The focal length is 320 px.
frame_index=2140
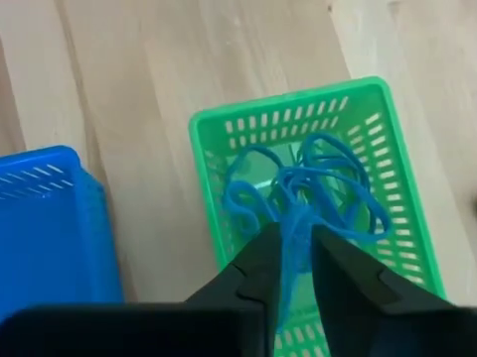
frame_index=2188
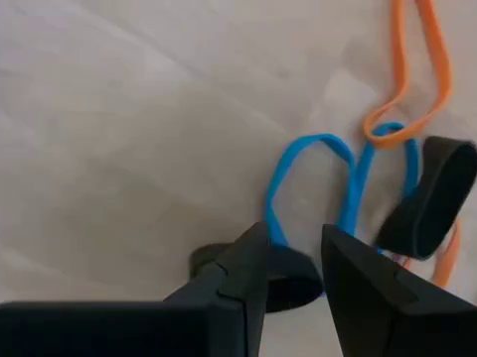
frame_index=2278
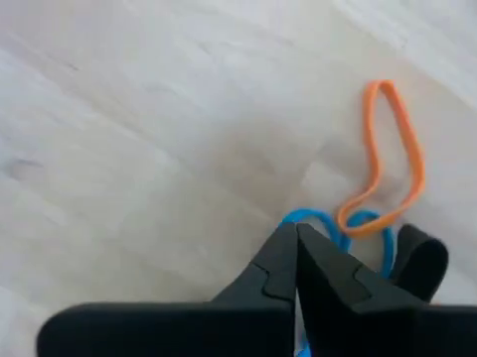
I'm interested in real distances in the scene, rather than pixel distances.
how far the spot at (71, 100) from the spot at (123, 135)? That's roughly 27 mm.
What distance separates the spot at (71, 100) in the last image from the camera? That's 147 mm.
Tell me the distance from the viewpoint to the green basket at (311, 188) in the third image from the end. Somewhere near 213 mm.
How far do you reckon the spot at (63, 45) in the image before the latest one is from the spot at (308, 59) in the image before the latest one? roughly 90 mm
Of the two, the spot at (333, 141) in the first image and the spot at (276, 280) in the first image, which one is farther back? The spot at (333, 141) in the first image sits farther back.
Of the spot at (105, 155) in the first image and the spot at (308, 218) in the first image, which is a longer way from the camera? Farther: the spot at (105, 155) in the first image
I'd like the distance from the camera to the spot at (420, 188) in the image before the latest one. Roughly 132 mm.
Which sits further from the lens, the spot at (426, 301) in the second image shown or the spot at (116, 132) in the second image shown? The spot at (116, 132) in the second image shown is the farther one.
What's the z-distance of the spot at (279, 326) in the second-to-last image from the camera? I'd estimate 149 mm.
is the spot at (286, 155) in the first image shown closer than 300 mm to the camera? Yes
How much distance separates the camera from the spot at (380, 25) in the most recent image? I'd say 139 mm.
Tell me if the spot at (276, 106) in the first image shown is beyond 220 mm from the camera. No
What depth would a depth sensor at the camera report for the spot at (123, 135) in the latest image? About 148 mm.
